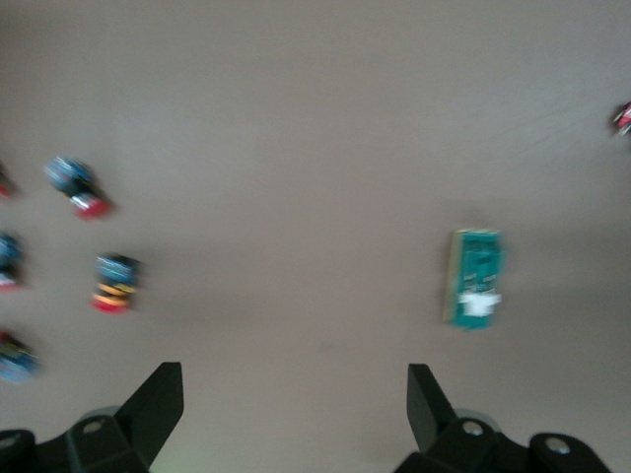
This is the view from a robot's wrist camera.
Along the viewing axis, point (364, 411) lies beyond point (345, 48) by 72 mm.
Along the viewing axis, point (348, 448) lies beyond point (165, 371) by 407 mm.
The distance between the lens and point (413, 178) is 480 mm.
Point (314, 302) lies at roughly 516 mm from the camera.
